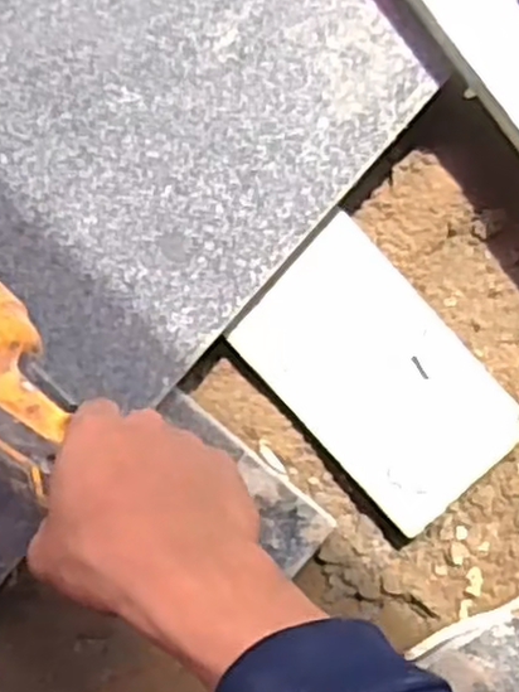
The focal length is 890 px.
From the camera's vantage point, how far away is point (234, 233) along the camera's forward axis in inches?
20.32

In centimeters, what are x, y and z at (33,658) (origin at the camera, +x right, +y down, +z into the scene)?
(-14.7, 20.3, 57.9)

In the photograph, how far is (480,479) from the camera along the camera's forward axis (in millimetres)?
545

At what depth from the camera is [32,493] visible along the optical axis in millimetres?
405

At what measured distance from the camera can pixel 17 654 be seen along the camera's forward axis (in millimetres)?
581

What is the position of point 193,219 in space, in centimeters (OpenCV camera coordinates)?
(-3.7, -7.1, 51.8)

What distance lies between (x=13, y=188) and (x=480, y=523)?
34.2cm

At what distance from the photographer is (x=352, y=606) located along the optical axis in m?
0.554

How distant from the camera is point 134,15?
51.9 centimetres

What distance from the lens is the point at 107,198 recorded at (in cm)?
52.2

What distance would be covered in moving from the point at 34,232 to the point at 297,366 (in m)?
0.169

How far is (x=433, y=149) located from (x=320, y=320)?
0.125m

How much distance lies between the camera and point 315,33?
1.677ft

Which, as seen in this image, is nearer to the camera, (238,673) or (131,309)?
(238,673)

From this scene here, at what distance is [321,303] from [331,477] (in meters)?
0.108

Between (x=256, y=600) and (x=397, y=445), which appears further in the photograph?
(x=397, y=445)

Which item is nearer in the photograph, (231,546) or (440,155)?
(231,546)

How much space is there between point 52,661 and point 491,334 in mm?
351

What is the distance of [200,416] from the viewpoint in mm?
538

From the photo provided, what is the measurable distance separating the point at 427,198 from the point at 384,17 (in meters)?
0.104

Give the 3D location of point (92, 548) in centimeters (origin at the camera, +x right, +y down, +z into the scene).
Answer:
(-6.4, 7.9, 34.7)

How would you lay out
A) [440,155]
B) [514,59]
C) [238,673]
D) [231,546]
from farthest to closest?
[440,155], [514,59], [231,546], [238,673]

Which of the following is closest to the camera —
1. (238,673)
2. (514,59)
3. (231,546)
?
(238,673)
